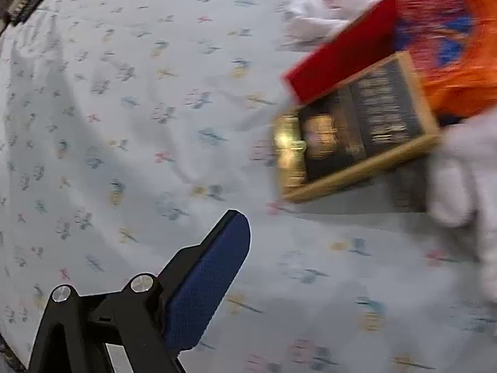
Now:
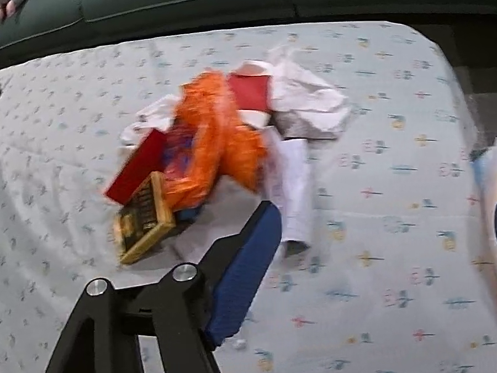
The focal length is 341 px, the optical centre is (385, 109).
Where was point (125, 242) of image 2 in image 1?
[307, 164]
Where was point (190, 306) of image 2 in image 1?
on the gripper
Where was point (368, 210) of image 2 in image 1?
out of view
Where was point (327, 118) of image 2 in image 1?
out of view
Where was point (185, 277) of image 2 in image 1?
on the gripper
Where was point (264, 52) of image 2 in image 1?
out of view
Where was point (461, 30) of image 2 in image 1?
out of view
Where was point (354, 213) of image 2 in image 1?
out of view
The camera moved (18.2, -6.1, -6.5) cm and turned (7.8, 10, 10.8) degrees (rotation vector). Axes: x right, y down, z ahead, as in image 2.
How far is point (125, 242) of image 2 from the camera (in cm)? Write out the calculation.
Same point in image 1: (307, 164)
Lens distortion: too large to triangulate
Estimated depth ≈ 23.4 cm
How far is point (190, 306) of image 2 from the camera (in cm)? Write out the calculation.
Same point in image 1: it moves with the camera, so can't triangulate
Estimated depth ≈ 6.5 cm
